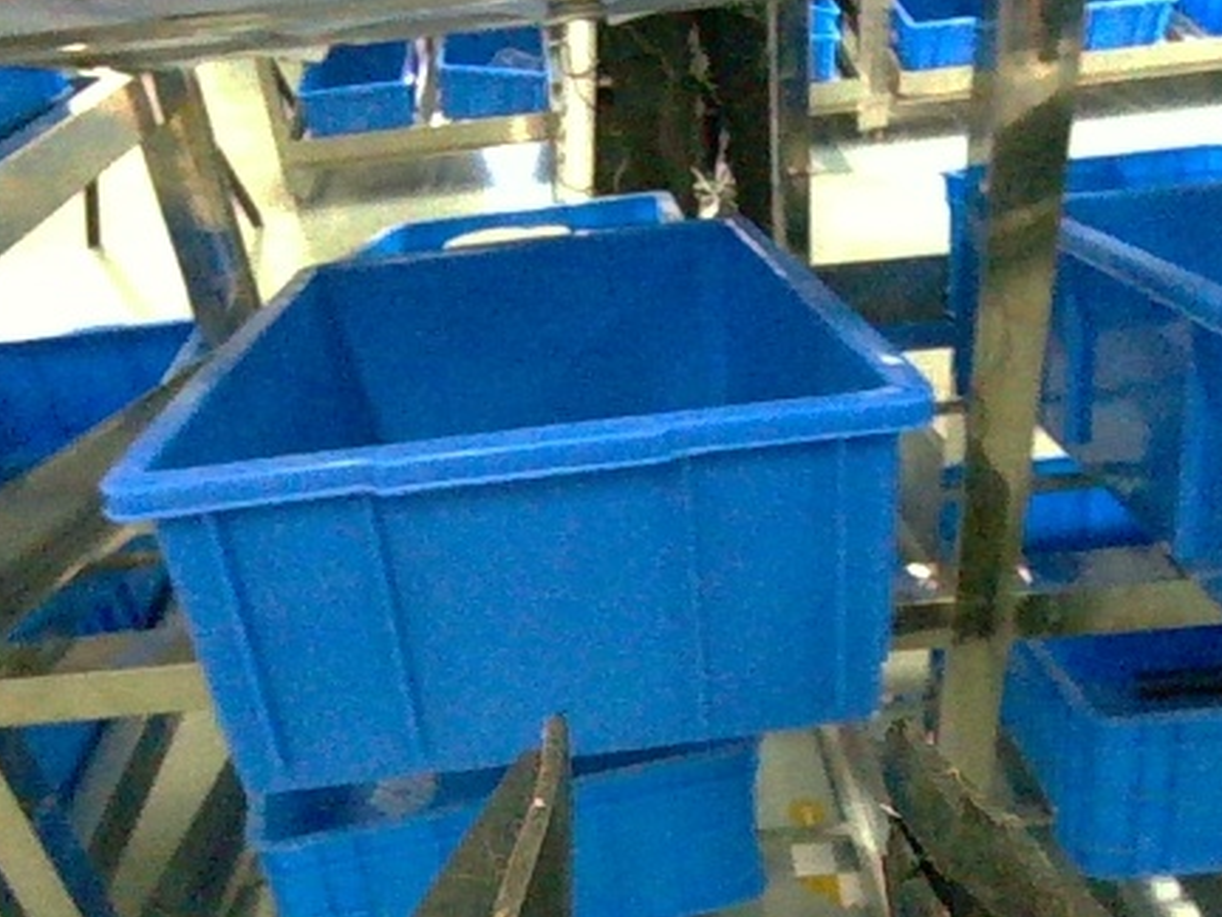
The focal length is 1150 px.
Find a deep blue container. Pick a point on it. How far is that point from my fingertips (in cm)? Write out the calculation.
Where the fingertips would meet: pixel (723, 799), depth ≈ 10.0 cm
Deep blue container: pixel (462, 499), depth ≈ 47.4 cm
Ahead = object depth − fingertip depth = 47.4 − 10.0 = 37.4 cm
Right of the fingertips ≈ -7.5 cm
Down from the fingertips ≈ -4.0 cm
Distance = √(ahead² + right² + down²) = √(37.4² + (-7.5)² + (-4.0)²) = 38.4 cm
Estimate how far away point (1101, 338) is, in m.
0.75
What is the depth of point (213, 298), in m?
1.29
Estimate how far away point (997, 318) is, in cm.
57.2
